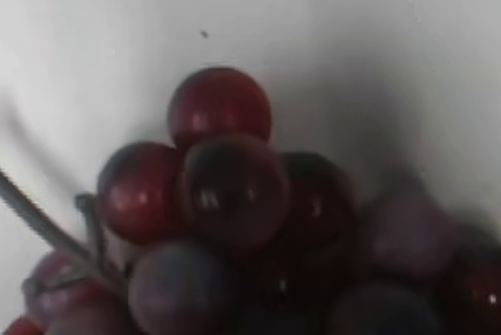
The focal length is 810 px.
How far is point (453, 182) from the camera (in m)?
0.147
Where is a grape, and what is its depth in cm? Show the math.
Location: (242, 235)
Edges: (234, 135), (234, 250)
Span in pixels = 250 - 135 = 115 px
Physical span ~ 1.7 cm
Depth = focal length * physical span / span in pixels = 810 * 1.7 / 115 = 12.0 cm
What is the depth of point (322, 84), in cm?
14.2
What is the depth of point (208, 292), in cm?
11.8
